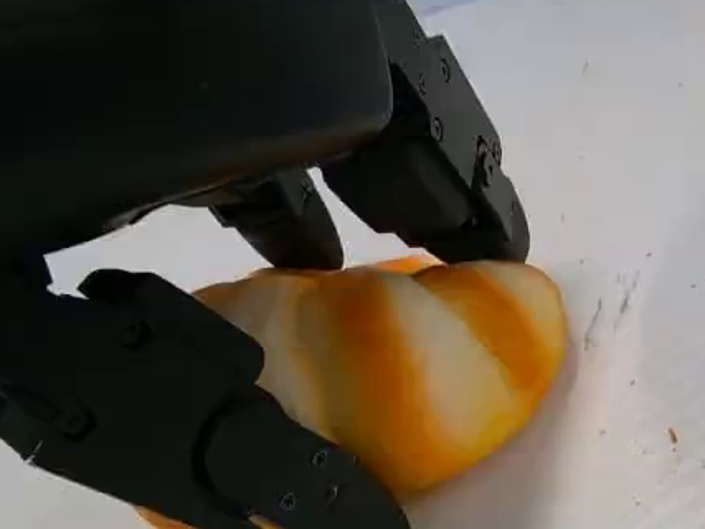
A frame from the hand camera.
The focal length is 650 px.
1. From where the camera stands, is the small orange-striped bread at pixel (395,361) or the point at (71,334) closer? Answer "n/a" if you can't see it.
The point at (71,334).
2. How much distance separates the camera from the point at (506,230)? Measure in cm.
Around 15.4 cm.
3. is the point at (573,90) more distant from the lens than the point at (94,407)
Yes.
